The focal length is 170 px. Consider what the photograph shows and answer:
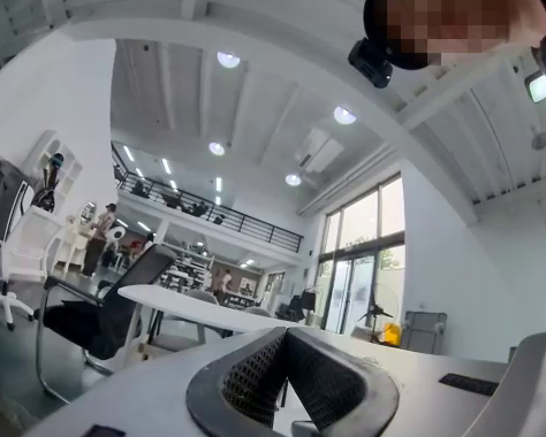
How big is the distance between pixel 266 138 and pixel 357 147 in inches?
115.22

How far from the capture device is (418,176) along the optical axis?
112.86 inches

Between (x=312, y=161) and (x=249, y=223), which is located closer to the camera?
(x=312, y=161)

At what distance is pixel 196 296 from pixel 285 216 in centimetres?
576.3

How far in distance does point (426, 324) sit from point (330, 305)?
2914mm

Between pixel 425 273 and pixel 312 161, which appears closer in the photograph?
pixel 425 273

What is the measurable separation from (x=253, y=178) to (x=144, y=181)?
410.9 centimetres

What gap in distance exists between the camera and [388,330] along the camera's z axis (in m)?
2.138

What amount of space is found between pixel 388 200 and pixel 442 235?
193.1 centimetres

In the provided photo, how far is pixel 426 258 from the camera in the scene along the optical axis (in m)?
2.128

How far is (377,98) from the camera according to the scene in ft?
3.675

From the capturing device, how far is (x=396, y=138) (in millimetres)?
1230

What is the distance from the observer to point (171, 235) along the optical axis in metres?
5.904

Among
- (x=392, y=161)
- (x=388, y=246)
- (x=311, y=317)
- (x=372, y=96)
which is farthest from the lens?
(x=311, y=317)

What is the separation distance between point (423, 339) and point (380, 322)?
1.093 metres

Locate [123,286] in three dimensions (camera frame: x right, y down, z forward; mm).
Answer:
(-629, 264, 565)

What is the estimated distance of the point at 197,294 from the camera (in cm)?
124.1

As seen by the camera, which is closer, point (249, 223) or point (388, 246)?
point (388, 246)

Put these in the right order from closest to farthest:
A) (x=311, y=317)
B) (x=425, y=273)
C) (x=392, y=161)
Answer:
1. (x=425, y=273)
2. (x=392, y=161)
3. (x=311, y=317)

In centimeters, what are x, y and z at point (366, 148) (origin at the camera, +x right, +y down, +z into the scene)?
(267.5, -208.7, 456.4)

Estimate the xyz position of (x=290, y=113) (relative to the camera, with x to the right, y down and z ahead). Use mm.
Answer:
(473, -2986, 4595)

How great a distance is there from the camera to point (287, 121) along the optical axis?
485.5 cm

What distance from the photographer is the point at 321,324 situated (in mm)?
4075
